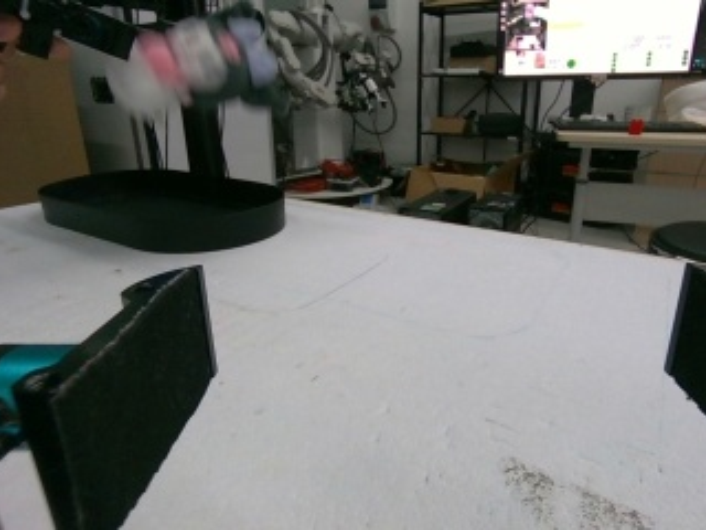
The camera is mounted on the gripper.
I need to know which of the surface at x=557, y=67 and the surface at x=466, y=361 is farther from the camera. the surface at x=557, y=67
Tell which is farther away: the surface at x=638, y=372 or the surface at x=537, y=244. the surface at x=537, y=244
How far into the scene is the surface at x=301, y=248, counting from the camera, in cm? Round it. around 42 centimetres
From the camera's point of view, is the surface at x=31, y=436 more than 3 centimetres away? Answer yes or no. yes
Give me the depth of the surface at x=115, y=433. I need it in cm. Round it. around 6 centimetres
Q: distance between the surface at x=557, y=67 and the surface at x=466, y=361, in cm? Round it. around 162 centimetres
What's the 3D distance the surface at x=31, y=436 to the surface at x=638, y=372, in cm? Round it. around 25 centimetres
